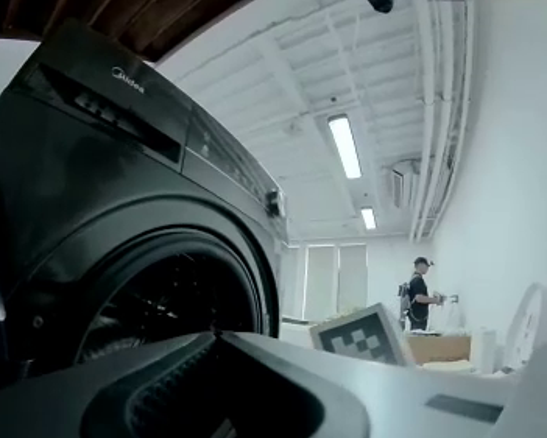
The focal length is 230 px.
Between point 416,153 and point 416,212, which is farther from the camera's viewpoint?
point 416,212

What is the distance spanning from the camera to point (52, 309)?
13.0cm

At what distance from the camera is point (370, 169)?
11.703 ft

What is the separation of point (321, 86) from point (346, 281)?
13.922 ft

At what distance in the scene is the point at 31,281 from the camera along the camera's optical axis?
0.380ft

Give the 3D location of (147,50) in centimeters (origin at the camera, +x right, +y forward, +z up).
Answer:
(-106.3, 165.9, 156.8)

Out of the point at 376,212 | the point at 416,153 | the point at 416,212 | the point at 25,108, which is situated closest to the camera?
the point at 25,108

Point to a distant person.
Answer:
[419, 295]

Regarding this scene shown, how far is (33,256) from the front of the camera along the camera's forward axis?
4.66 inches

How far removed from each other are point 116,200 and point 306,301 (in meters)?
5.572

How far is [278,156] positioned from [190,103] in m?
3.207

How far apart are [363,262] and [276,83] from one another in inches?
172.52

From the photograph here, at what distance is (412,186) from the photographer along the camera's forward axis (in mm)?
3458

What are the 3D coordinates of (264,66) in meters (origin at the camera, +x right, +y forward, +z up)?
(-0.031, 2.015, 1.437)

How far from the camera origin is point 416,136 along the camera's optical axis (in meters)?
2.808

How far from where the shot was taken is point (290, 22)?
4.518ft

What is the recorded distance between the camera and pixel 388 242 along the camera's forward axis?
5.357 m

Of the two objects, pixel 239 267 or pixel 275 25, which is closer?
pixel 239 267
